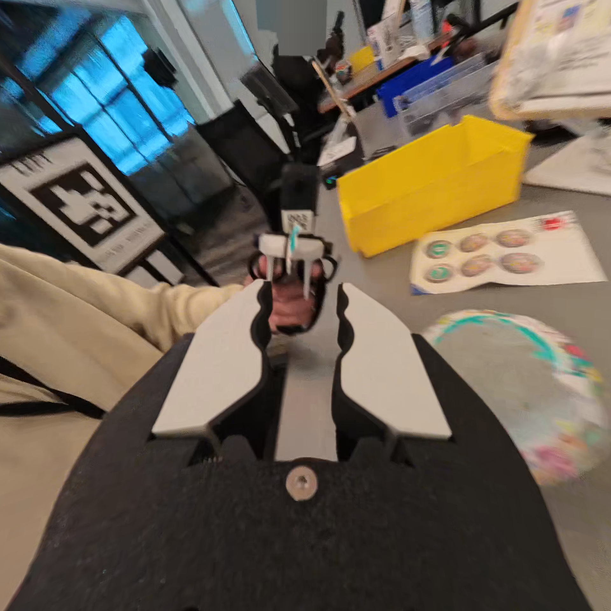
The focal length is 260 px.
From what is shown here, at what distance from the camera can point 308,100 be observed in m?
1.667

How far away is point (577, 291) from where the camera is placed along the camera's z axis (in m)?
0.298

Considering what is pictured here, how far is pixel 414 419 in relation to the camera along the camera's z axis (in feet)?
0.212

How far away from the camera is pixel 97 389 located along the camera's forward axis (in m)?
0.336

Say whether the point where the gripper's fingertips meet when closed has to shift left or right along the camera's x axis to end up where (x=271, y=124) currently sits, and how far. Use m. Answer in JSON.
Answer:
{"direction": "left", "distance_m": 0.595}

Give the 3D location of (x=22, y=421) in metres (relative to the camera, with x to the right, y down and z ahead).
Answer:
(-0.295, 0.120, 0.267)

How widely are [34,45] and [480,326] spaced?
5.776 m

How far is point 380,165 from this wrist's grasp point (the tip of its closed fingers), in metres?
0.556

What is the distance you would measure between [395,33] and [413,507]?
2193 mm

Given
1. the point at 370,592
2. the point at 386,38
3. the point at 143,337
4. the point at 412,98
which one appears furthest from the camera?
the point at 386,38

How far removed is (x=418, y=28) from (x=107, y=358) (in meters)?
2.076

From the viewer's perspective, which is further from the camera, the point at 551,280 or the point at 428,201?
the point at 428,201

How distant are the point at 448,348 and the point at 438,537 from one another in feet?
0.557

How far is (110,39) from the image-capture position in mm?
3549

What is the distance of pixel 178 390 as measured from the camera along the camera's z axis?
0.071m

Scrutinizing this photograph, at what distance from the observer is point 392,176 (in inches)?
23.23

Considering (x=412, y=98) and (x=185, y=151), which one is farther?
(x=185, y=151)

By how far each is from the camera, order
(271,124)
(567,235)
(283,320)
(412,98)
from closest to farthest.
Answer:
(283,320), (567,235), (412,98), (271,124)

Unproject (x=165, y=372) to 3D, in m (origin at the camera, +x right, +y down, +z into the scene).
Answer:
(-0.042, 0.020, 0.076)

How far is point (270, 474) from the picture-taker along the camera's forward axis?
50mm

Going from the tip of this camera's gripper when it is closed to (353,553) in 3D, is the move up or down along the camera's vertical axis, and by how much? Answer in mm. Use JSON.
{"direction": "down", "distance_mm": 50}

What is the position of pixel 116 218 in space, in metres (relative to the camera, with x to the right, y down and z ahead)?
(-0.488, -0.226, 0.664)

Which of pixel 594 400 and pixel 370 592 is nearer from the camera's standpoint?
pixel 370 592

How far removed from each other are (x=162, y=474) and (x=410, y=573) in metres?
0.048

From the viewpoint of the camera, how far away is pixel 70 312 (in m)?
0.354

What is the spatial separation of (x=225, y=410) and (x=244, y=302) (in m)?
0.051

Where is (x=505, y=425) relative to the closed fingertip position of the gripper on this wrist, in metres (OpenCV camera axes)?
(0.121, 0.083, 0.012)
